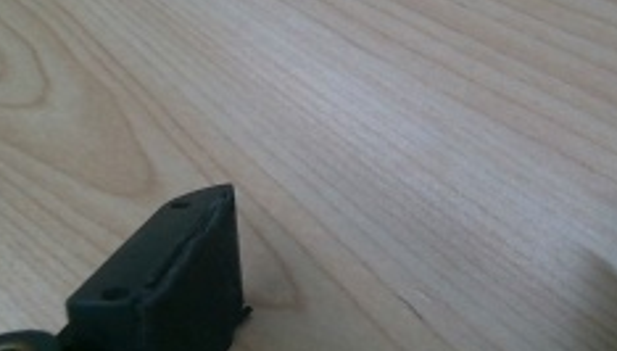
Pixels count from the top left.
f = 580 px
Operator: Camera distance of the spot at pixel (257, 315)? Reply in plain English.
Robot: The distance between the lens and the spot at pixel (257, 315) is 10.6 cm.
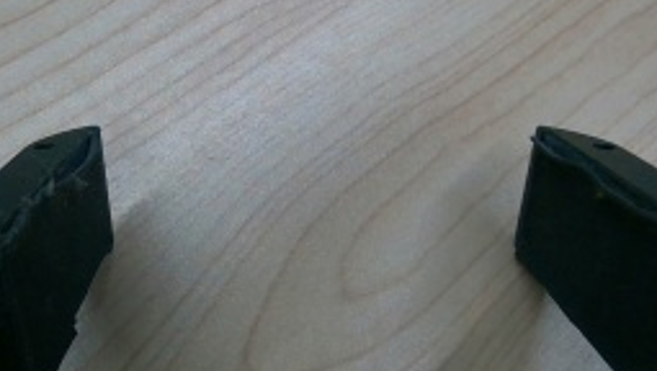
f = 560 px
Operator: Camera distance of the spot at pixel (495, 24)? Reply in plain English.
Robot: The distance between the lens and the spot at pixel (495, 24) is 12.7 cm.
